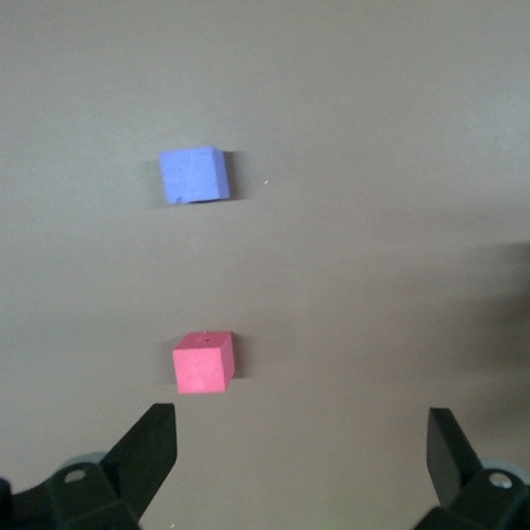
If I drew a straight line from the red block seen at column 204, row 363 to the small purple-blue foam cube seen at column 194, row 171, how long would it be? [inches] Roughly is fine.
9 inches
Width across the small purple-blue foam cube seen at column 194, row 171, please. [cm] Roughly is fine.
7 centimeters
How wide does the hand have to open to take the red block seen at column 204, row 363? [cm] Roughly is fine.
7 centimeters
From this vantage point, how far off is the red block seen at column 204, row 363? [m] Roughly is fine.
0.53 meters
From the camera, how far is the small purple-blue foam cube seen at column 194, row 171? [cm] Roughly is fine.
49 centimeters
